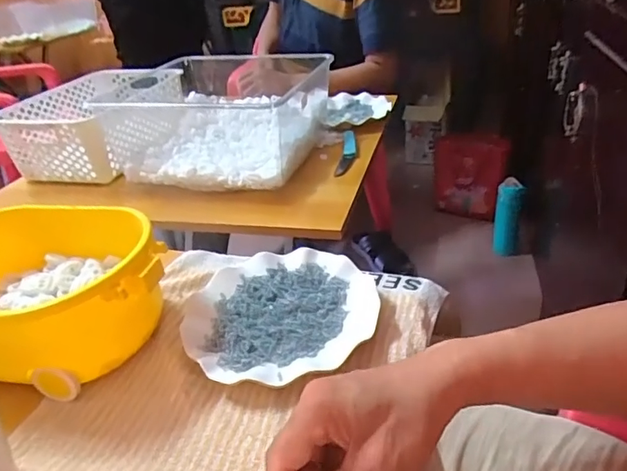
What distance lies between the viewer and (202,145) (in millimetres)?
815

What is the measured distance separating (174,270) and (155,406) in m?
0.201

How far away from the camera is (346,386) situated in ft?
0.970

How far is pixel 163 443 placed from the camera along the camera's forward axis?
39.1 cm

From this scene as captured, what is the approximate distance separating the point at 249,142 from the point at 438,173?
3.043 feet

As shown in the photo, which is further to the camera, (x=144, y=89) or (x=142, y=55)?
(x=142, y=55)

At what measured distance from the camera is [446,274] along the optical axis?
1481mm

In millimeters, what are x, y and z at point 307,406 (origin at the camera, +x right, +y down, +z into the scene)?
(-3, 99, 292)

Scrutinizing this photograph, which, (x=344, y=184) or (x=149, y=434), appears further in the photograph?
(x=344, y=184)

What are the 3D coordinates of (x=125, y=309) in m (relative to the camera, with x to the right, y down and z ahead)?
(-0.154, 0.061, 0.423)

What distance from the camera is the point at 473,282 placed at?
145.3 centimetres

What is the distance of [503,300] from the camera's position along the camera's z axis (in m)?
1.408

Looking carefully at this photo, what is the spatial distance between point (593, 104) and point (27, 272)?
78.1cm

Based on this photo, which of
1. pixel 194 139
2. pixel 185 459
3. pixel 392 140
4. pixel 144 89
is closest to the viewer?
pixel 185 459

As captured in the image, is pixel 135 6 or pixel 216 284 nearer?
pixel 216 284

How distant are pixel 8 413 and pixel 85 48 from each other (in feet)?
7.271

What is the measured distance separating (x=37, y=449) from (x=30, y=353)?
0.074m

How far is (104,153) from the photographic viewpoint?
798 mm

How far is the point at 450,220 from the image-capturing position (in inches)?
64.46

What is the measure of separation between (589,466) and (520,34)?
4.830 feet

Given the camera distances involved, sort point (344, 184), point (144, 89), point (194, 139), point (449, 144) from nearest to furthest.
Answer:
point (344, 184) → point (194, 139) → point (144, 89) → point (449, 144)

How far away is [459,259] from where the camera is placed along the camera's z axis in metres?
1.506

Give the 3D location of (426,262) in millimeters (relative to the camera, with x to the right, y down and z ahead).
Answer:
(346, 84, 1514)
